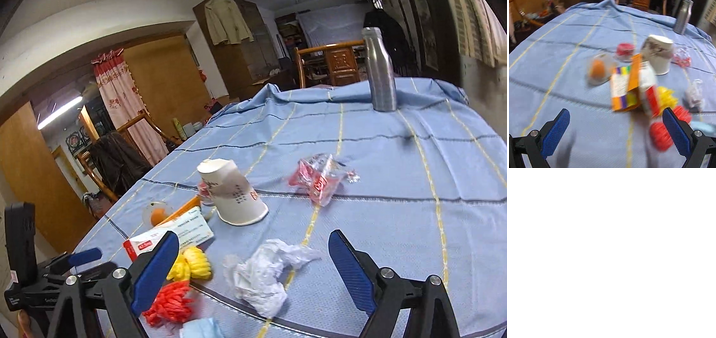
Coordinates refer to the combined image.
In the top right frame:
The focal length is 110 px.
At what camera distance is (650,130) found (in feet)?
0.514

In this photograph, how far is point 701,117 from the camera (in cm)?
18.2

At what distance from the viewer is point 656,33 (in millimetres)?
437

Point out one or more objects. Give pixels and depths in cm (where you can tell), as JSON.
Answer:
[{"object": "orange carton", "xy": [625, 92]}, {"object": "clear cup", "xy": [597, 69]}, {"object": "paper cup", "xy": [659, 55], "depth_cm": 22.1}, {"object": "red netting", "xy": [660, 136], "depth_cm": 13.6}]

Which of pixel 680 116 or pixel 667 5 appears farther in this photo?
pixel 667 5

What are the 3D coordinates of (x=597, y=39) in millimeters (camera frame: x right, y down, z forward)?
(-48, -138, 332)

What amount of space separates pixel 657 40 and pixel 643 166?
0.731 ft

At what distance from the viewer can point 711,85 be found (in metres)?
0.251

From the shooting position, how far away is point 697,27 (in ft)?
4.379

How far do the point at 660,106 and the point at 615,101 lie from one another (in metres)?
0.075

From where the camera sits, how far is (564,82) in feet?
0.686

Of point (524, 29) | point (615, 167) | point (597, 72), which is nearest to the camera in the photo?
point (615, 167)

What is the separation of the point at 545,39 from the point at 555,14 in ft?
4.183

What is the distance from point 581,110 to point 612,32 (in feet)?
1.017

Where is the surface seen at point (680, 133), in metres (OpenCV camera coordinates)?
(0.050, 0.038, 0.068)

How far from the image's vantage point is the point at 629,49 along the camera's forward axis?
25.9 cm

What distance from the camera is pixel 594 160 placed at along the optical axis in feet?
0.413

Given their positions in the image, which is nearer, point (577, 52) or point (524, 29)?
point (577, 52)
